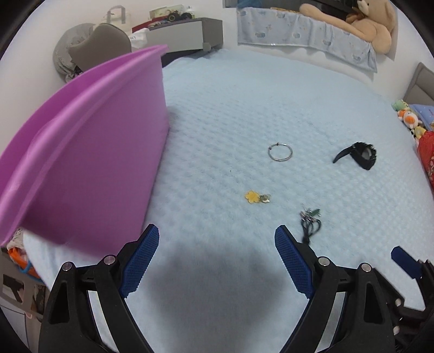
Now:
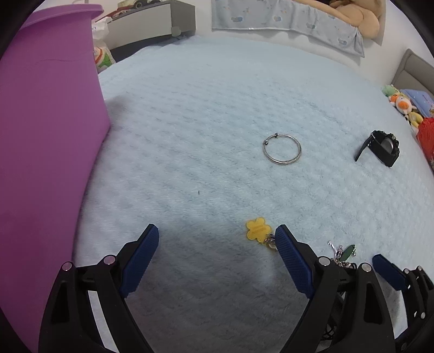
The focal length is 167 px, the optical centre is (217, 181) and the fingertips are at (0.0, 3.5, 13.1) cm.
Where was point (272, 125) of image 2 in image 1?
[276, 137]
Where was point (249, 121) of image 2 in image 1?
[262, 134]
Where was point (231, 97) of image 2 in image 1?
[250, 116]
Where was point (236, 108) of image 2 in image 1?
[254, 124]
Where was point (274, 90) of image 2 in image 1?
[282, 111]
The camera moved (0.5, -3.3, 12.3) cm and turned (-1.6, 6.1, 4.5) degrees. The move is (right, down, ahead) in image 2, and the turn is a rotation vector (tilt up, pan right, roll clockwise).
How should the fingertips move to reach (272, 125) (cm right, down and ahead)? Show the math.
Same point in image 1: (276, 137)
Lens distortion: too large to triangulate
Estimated depth ≈ 20.0 cm
Right of the camera ≈ 7.2 cm
Down from the camera ≈ -7.4 cm
Offset = (right, down, depth) − fingertips = (7.2, -7.4, 20.0) − (0.0, 3.5, 13.1) = (7.2, -10.9, 6.9) cm
Between the fingers? no
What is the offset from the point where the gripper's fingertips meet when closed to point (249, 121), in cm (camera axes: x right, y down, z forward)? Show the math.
Same point in image 1: (262, 134)
Lens distortion: small
With the camera's turn undone = (262, 134) rotated by (1.6, -6.1, -4.5) degrees = (240, 127)
Disparity in x = 240 − 249 = -9 px, too small to triangulate
Estimated depth ≈ 20.2 cm
Right of the camera ≈ 4.2 cm
Down from the camera ≈ -7.8 cm
Offset = (right, down, depth) − fingertips = (4.2, -7.8, 20.2) − (0.0, 3.5, 13.1) = (4.2, -11.3, 7.1) cm
Between the fingers? no
